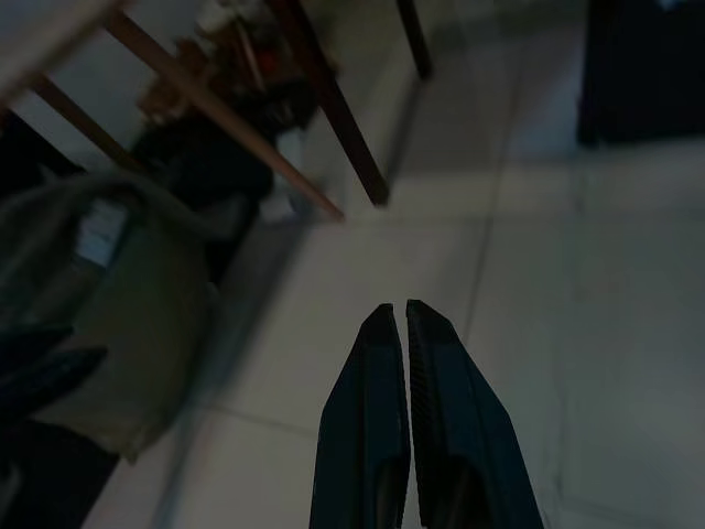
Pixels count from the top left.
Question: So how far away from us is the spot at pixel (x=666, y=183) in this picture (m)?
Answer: About 0.847 m.

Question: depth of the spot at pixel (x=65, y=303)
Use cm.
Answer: About 82.0 cm.

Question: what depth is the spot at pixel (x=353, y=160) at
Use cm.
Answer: About 105.6 cm.

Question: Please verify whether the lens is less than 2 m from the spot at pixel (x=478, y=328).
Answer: Yep.

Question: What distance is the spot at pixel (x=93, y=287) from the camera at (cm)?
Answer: About 83.6 cm.

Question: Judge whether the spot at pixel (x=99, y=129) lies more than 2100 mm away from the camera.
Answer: Nope.

